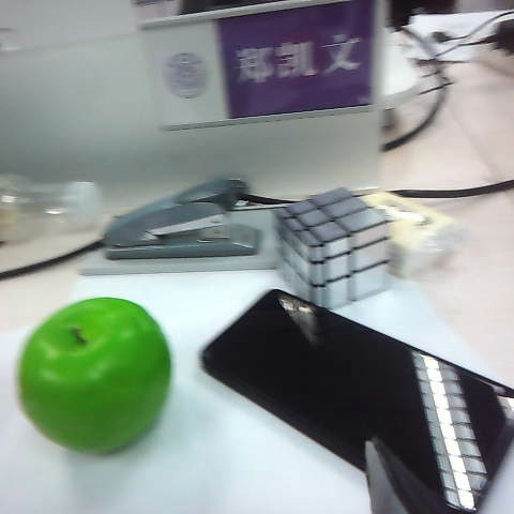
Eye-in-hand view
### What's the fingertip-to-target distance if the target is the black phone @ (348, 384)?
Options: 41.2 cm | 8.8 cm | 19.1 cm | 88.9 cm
19.1 cm

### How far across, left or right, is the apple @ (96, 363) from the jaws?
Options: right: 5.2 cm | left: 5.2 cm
left: 5.2 cm

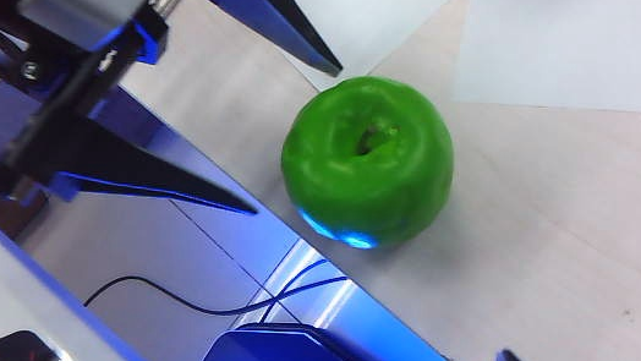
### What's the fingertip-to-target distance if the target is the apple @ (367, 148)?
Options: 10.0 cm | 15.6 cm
15.6 cm

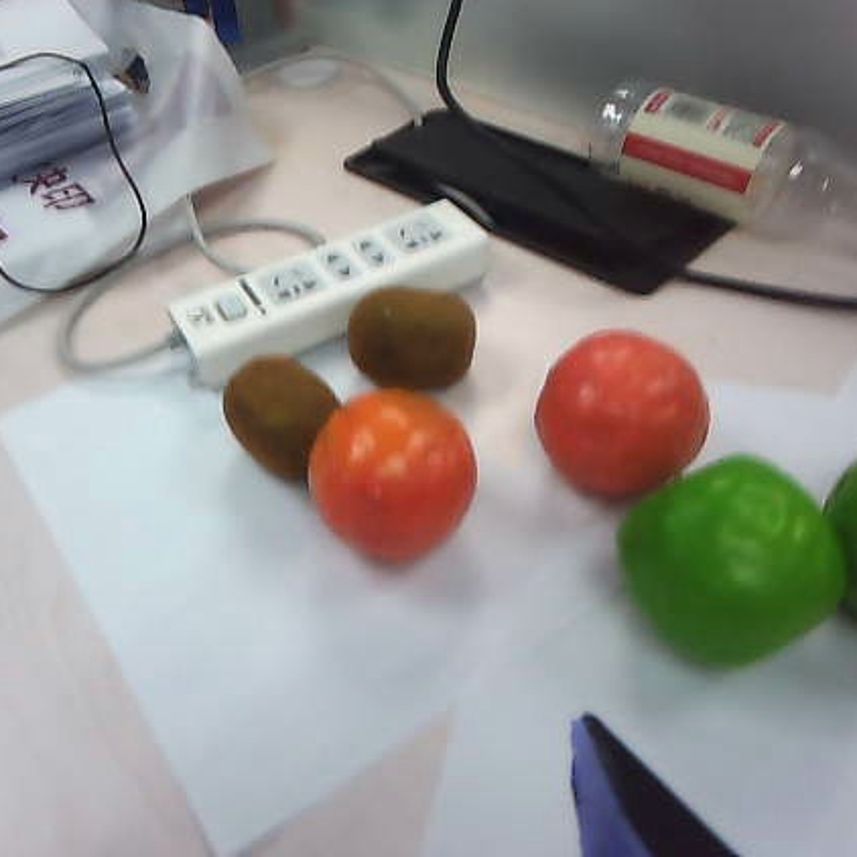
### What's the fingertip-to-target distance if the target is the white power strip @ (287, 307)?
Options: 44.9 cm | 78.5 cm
44.9 cm

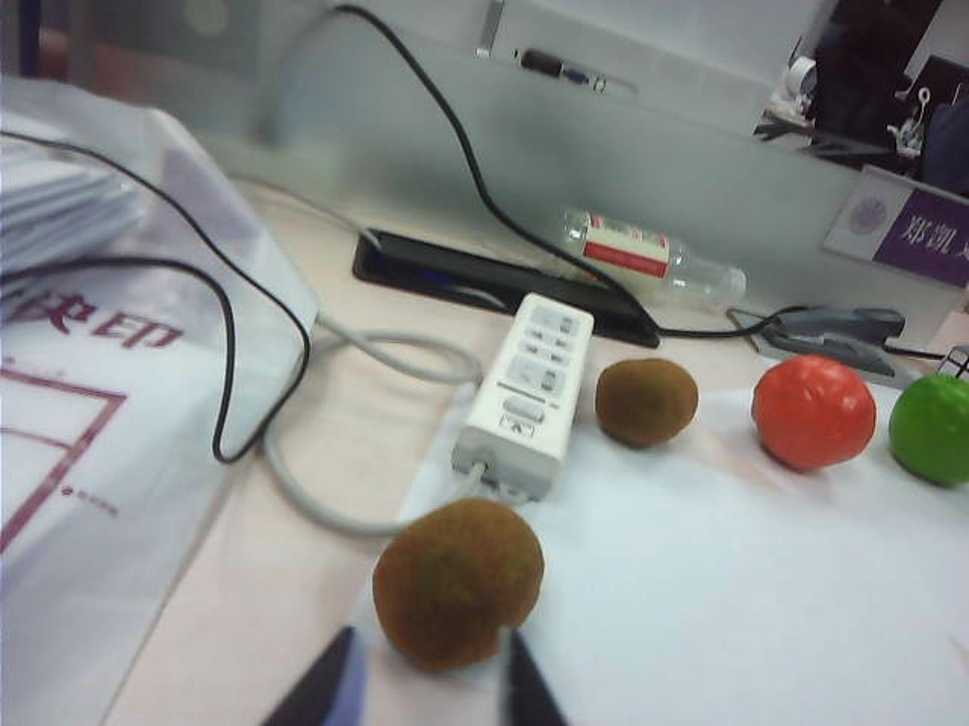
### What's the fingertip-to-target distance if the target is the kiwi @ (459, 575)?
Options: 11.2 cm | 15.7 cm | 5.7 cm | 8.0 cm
15.7 cm

